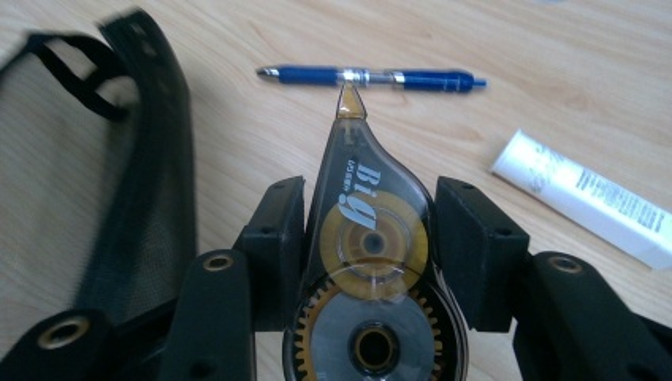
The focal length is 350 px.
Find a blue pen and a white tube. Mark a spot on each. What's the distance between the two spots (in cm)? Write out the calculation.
Blue pen: at (449, 81), depth ~ 21.4 cm
White tube: at (607, 210), depth ~ 15.9 cm
Offset across the image ~ 9.5 cm
Depth offset = 21.4 - 15.9 = 5.5 cm
Straight-line distance = sqrt(offset across the image**2 + depth offset**2) = sqrt(9.5**2 + 5.5**2) = 11.0 cm
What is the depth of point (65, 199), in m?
0.198
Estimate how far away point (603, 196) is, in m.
0.160
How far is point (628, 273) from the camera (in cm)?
16.4
